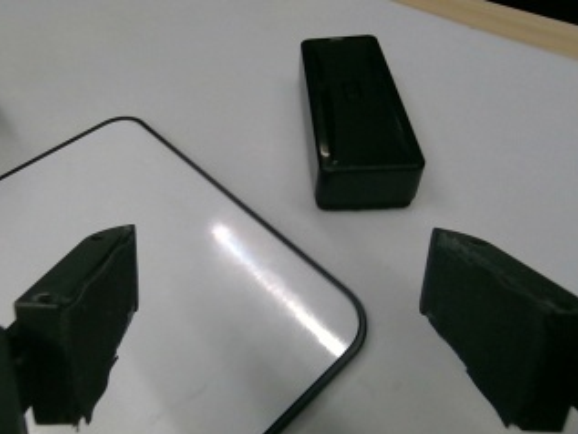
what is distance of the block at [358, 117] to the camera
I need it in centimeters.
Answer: Close to 20.0 cm.
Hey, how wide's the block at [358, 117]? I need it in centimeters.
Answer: 4.7 cm, roughly.
